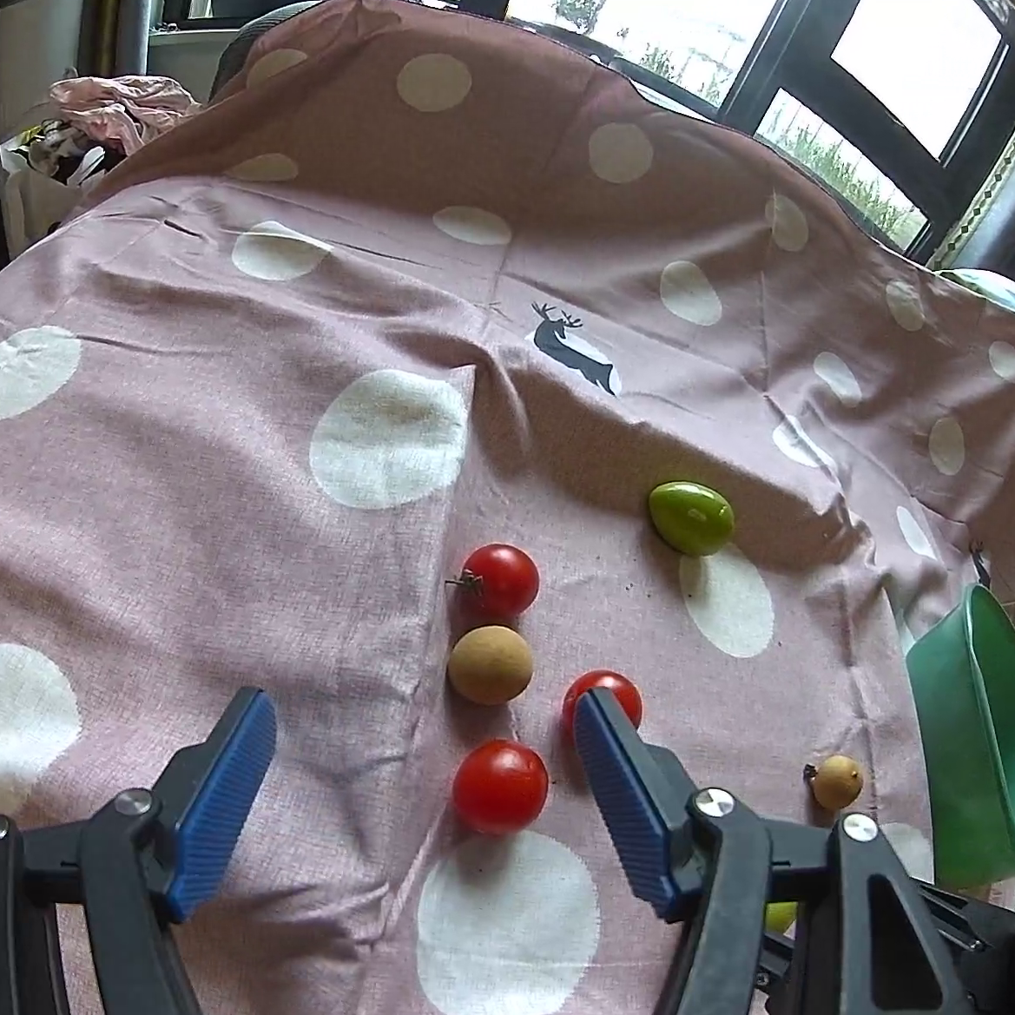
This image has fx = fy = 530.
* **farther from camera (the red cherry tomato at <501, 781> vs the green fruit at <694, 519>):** the green fruit
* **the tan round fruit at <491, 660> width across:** 2.8 centimetres
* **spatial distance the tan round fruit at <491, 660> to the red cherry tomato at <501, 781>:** 4.1 centimetres
